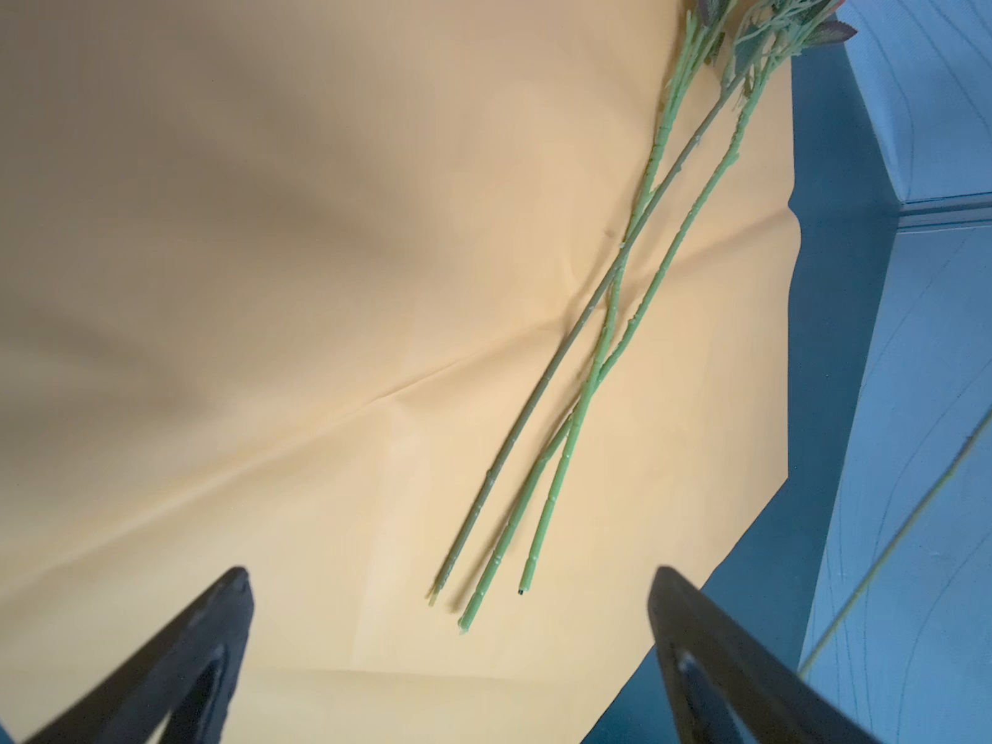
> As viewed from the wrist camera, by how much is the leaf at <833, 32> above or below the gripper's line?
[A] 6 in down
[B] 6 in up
[B]
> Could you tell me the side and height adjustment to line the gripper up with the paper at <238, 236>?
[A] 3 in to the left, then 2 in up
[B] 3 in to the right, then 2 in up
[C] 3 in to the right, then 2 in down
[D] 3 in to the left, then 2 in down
[A]
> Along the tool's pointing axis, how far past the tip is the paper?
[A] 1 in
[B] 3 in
[B]
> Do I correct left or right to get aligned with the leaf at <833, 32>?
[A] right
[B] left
[A]
